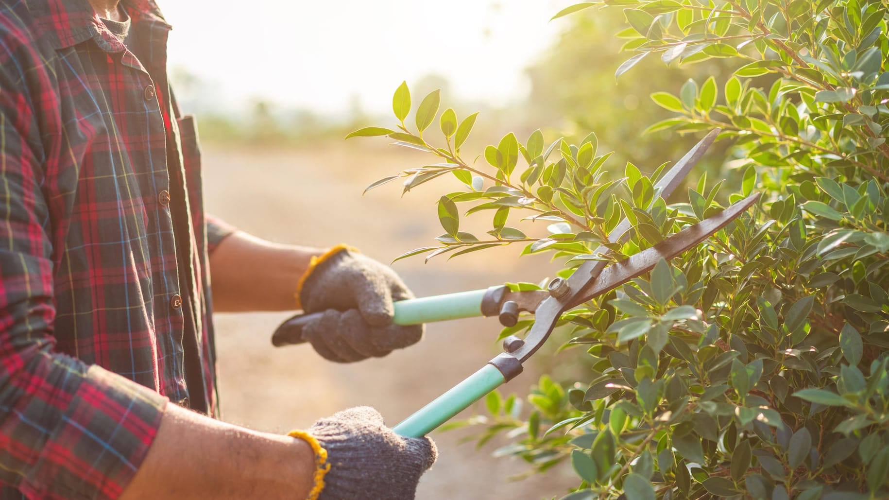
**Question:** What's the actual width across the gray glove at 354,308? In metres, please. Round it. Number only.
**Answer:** 0.12

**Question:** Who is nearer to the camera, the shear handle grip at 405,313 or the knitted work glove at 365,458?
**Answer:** knitted work glove

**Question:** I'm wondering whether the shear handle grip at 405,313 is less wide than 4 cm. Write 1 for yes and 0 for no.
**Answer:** 1

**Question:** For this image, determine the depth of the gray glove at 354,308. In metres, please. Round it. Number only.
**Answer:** 1.06

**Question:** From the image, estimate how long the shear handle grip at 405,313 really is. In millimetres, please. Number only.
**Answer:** 247

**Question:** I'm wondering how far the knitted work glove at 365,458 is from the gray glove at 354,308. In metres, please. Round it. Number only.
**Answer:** 0.31

